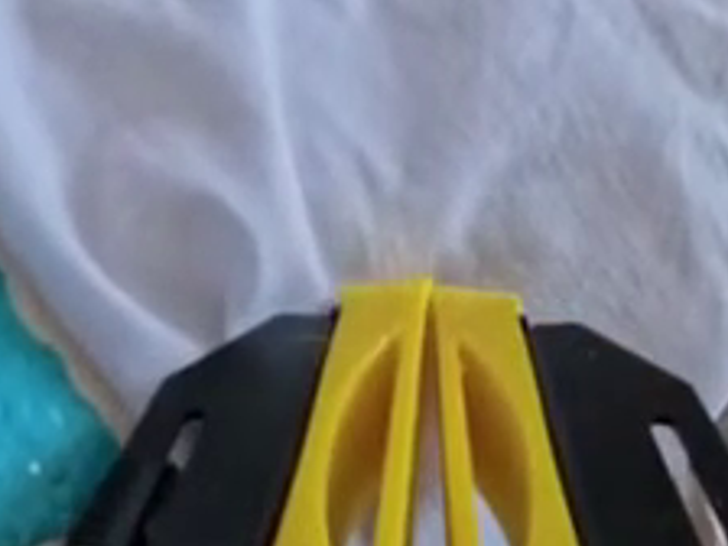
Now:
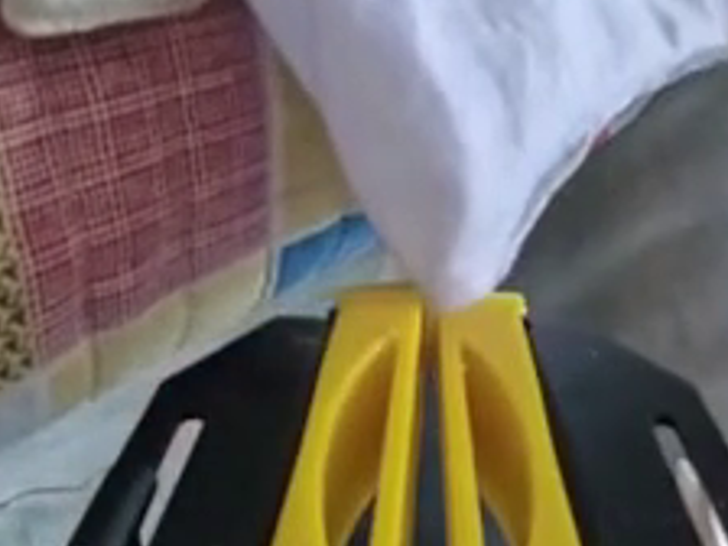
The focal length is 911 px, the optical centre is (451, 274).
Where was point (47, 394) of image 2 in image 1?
out of view
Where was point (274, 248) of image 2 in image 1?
out of view
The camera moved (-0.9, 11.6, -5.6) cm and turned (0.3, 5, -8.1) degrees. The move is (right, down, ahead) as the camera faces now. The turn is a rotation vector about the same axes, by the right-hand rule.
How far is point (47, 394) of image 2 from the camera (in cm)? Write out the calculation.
Same point in image 1: out of view, so can't triangulate
Estimated depth ≈ 18.8 cm
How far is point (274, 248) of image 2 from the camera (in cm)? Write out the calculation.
Same point in image 1: out of view, so can't triangulate
Estimated depth ≈ 24.5 cm
